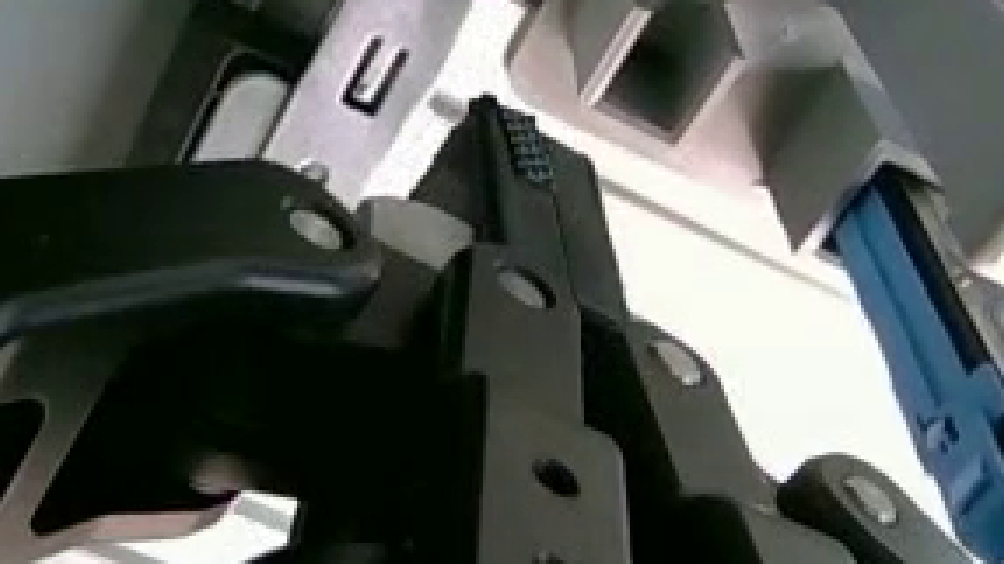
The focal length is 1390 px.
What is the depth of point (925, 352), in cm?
28.8
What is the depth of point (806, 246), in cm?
34.5
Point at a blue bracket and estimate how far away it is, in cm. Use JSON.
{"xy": [953, 397], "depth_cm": 27.3}
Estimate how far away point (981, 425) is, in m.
0.260
